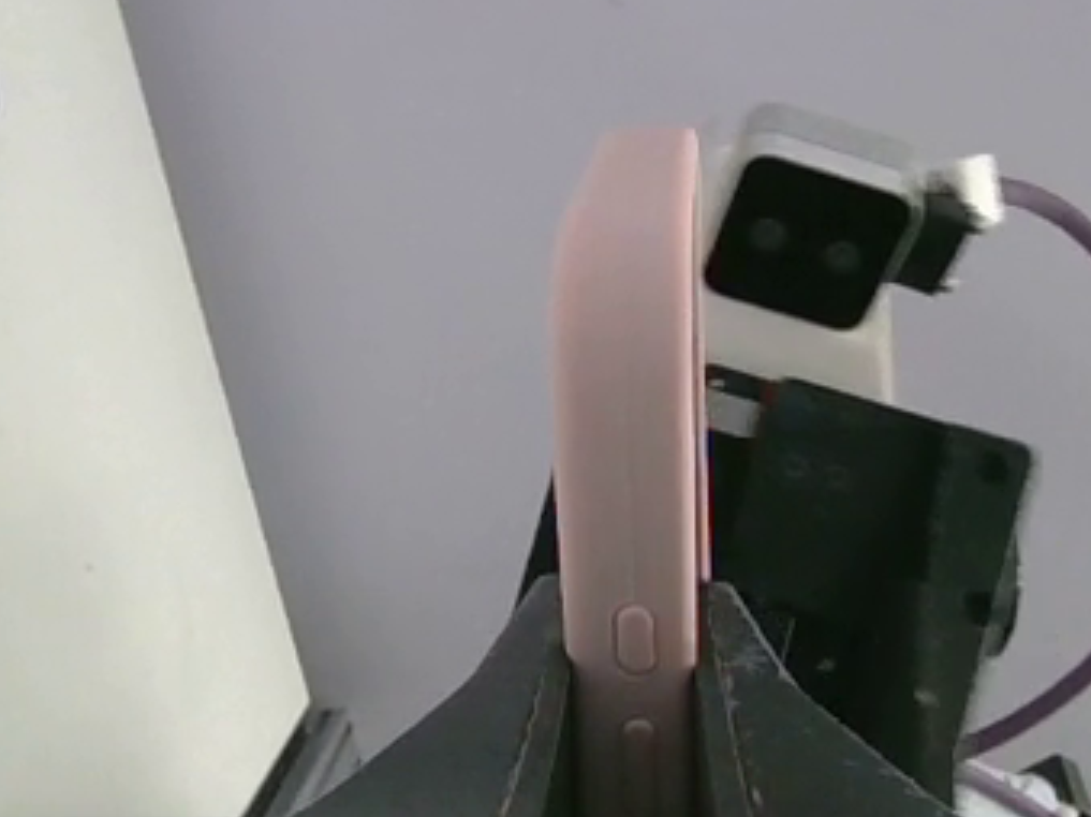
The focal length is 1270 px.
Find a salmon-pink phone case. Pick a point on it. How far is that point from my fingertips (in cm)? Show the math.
Where the fingertips would meet: pixel (632, 602), depth ≈ 14.9 cm
Salmon-pink phone case: pixel (625, 326), depth ≈ 10.7 cm
Ahead = object depth - fingertip depth = 10.7 - 14.9 = -4.2 cm
Right of the fingertips ≈ 0.0 cm
Down from the fingertips ≈ -2.8 cm
Distance = sqrt(ahead^2 + right^2 + down^2) = sqrt((-4.2)^2 + 0.0^2 + (-2.8)^2) = 5.0 cm
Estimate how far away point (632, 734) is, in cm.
11.2
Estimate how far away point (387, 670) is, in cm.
93.2
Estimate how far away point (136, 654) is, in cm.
61.5
